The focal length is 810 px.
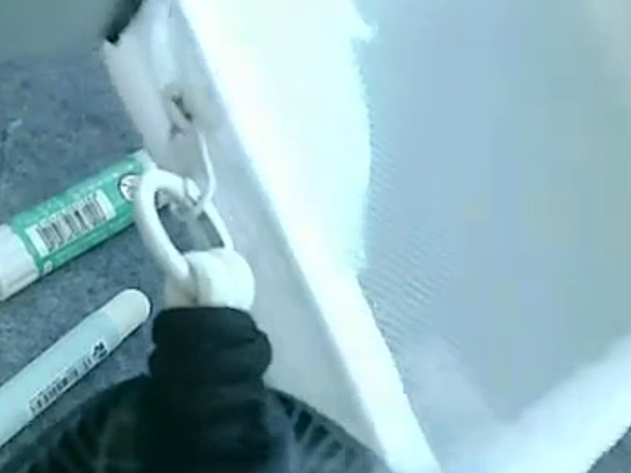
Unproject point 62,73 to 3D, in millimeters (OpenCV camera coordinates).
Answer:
(-100, -65, 317)

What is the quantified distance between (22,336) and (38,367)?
1.8 cm

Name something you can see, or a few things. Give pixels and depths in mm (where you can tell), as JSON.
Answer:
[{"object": "white ring", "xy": [167, 221]}, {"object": "white pen", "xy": [40, 374], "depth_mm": 221}, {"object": "green-and-white glue stick", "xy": [69, 228], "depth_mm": 251}, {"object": "pouch", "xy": [503, 159]}]

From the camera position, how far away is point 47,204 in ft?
0.827

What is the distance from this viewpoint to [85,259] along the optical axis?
10.17 inches

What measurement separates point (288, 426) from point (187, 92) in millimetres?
77

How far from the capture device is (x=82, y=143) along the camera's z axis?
0.293 meters

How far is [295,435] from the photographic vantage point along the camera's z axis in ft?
0.366

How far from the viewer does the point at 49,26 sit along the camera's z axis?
0.443ft

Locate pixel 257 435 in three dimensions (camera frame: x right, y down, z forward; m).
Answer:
(-0.008, 0.027, 0.111)

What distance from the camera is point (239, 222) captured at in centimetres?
15.0

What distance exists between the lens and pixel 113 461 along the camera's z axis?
0.352ft

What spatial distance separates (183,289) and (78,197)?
14.4 cm

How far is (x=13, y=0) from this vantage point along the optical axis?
12.3 centimetres

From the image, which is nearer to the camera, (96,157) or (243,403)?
(243,403)
